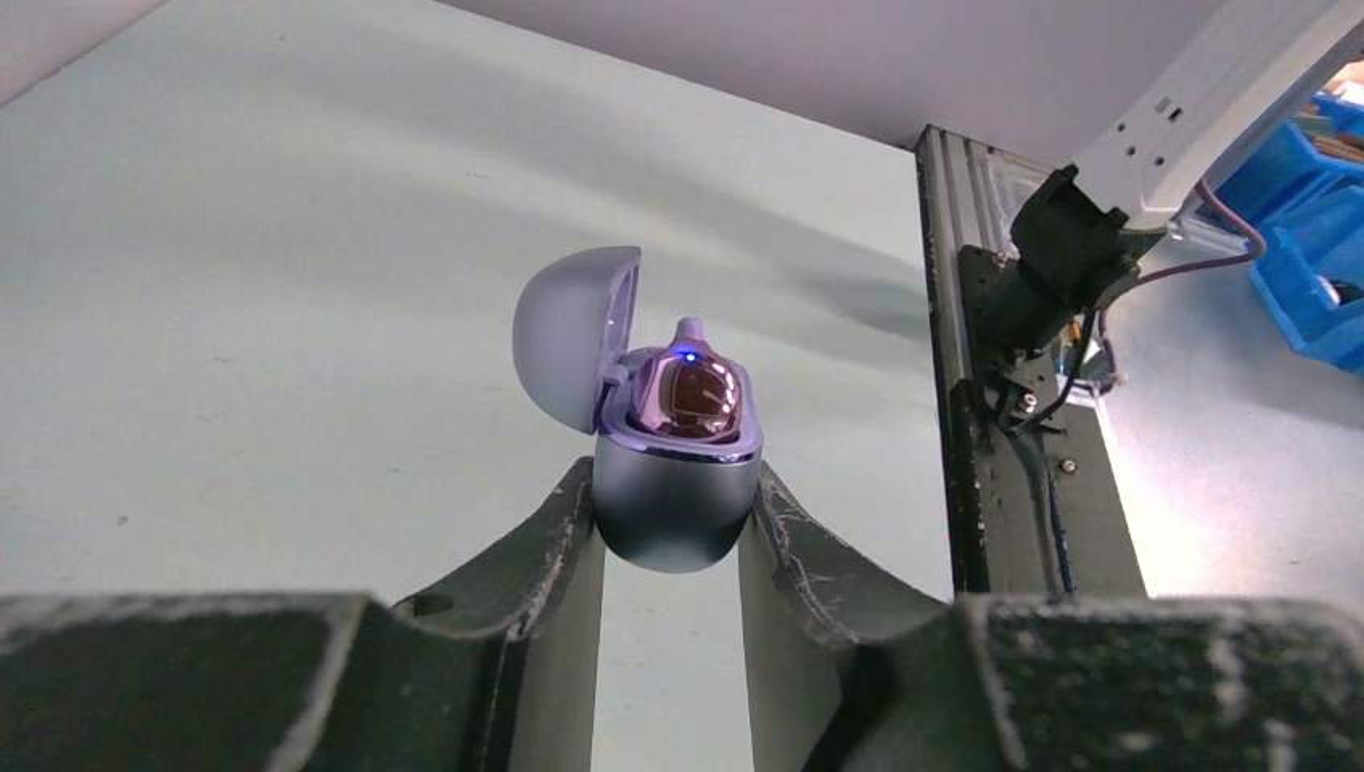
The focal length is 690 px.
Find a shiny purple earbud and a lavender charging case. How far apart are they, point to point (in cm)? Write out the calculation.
Shiny purple earbud: at (689, 390), depth ≈ 10.8 cm
Lavender charging case: at (674, 486), depth ≈ 10.5 cm
Offset in the image plane ≈ 1.5 cm
Depth offset = 10.8 − 10.5 = 0.3 cm
Distance = √(offset in the image plane² + depth offset²) = √(1.5² + 0.3²) = 1.5 cm
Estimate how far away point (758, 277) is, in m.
0.565
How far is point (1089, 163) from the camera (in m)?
0.470
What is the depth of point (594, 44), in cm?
76.9
